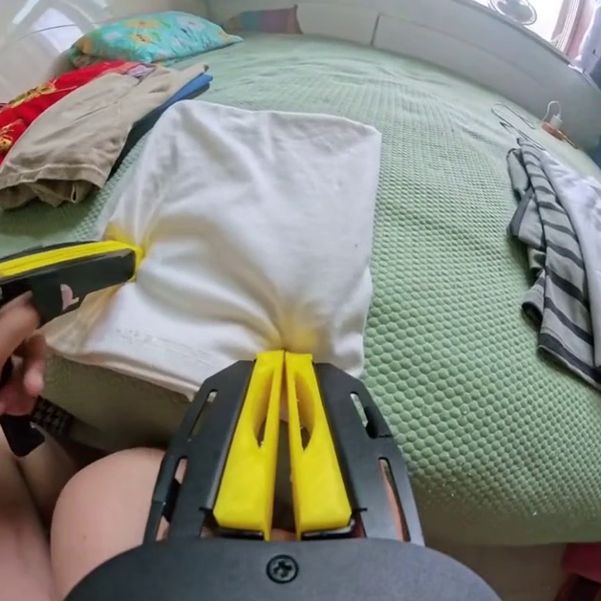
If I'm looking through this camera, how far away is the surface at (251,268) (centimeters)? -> roughly 17.1 cm
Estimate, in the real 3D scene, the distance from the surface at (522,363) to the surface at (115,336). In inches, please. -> roughly 10.9 in
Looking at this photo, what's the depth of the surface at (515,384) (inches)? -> roughly 5.6 in
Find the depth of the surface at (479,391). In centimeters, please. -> roughly 14.1 cm
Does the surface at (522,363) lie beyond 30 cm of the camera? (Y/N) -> N
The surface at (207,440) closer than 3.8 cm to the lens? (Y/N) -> N
